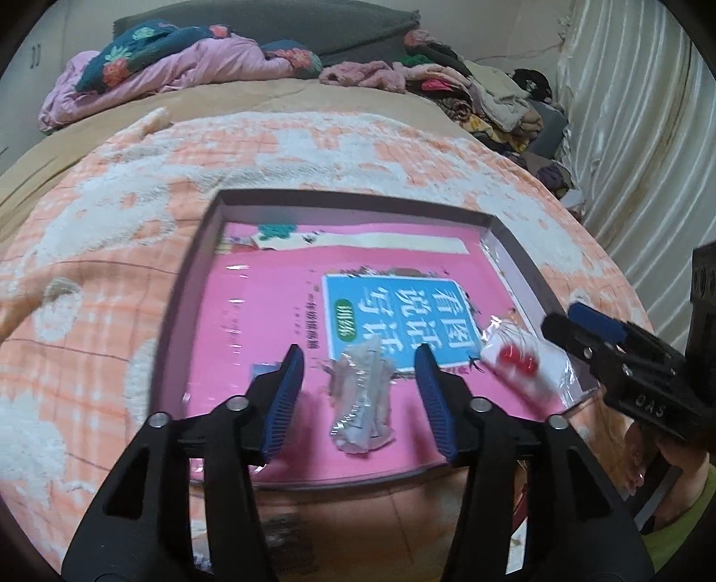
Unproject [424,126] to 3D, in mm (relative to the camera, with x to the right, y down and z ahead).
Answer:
(195, -456, 683)

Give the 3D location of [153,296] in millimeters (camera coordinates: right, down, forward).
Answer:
(-155, 9, 168)

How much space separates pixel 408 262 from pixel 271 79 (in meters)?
1.244

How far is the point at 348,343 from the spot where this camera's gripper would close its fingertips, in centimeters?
5.2

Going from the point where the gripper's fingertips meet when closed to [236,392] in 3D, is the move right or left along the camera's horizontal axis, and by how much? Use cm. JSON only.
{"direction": "left", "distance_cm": 7.2}

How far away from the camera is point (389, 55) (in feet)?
4.479

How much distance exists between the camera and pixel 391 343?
188 millimetres

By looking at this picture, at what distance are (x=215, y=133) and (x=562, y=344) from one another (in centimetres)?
56.4

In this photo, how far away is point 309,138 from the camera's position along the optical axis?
43.5cm

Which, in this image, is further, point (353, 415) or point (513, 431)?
point (353, 415)

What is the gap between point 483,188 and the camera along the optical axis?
0.442 metres

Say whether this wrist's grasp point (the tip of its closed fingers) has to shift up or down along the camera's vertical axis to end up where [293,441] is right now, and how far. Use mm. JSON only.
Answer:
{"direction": "down", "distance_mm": 52}

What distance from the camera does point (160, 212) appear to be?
0.228 metres

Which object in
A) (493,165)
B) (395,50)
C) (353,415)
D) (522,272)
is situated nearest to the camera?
(353,415)

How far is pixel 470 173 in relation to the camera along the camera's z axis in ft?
1.586

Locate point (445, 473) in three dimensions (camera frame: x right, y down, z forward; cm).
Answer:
(5.4, 11.5, 13.3)

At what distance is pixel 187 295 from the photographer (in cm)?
15.7

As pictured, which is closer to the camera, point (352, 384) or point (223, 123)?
point (352, 384)

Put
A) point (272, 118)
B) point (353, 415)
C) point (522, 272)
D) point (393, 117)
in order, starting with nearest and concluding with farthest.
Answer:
point (353, 415), point (522, 272), point (272, 118), point (393, 117)

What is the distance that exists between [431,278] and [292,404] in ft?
0.592

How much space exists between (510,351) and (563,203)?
1.432 m

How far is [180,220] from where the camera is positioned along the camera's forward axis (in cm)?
22.7

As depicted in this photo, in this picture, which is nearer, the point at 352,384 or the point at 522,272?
the point at 352,384

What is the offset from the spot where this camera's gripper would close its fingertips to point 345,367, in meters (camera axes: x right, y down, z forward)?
(-0.007, 0.014, 0.028)

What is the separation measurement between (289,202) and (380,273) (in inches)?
4.24

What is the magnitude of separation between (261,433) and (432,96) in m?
1.664

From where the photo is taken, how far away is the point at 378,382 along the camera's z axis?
0.146 metres
